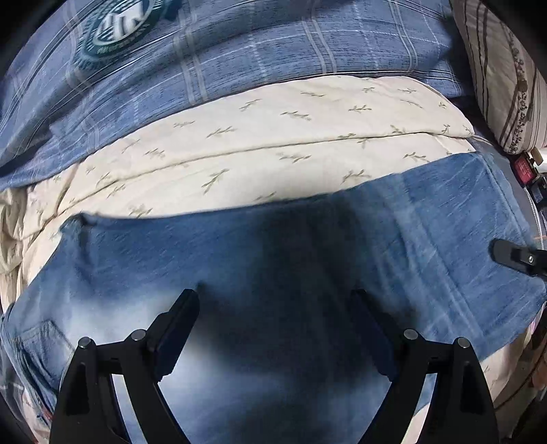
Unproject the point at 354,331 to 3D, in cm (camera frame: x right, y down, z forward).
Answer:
(4.4, 5.3, 10.0)

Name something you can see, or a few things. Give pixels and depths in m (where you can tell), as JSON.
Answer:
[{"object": "striped pillow", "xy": [506, 68]}, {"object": "blue plaid blanket", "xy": [239, 51]}, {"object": "cream bedspread", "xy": [274, 137], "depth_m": 0.170}]

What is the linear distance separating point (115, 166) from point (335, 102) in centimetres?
24.5

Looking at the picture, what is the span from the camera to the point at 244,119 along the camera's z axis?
0.18 metres

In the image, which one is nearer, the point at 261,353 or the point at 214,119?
the point at 261,353

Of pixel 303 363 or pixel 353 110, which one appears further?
pixel 353 110

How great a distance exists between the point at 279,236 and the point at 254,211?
2.1 cm

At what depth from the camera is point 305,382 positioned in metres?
0.10

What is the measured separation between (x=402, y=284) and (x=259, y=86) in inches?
9.37

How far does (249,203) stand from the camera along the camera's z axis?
150 mm

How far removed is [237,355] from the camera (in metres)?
0.10

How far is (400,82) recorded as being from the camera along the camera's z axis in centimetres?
18.9

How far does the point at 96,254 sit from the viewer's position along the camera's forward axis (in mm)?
125

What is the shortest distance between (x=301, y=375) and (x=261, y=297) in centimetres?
5.1

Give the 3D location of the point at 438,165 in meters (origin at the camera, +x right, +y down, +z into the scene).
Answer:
(0.126, -0.053, 0.116)

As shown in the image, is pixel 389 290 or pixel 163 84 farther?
pixel 163 84

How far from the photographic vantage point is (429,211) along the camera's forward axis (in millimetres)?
112

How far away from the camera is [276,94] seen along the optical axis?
0.19m
